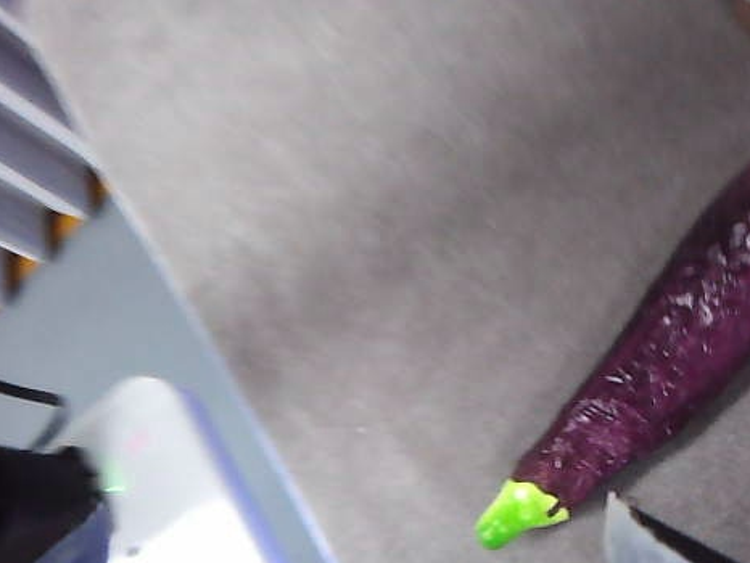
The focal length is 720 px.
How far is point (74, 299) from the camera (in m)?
1.48
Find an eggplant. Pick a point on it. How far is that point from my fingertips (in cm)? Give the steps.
Where the fingertips would meet: at (366, 520), depth ≈ 13.4 cm
Eggplant: at (737, 274), depth ≈ 23.7 cm
Ahead = object depth - fingertip depth = 23.7 - 13.4 = 10.3 cm
Right of the fingertips ≈ 12.1 cm
Down from the fingertips ≈ -6.1 cm
Total distance = sqrt(ahead^2 + right^2 + down^2) = sqrt(10.3^2 + 12.1^2 + (-6.1)^2) = 17.0 cm
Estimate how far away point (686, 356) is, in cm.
24.1
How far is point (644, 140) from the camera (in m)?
0.30
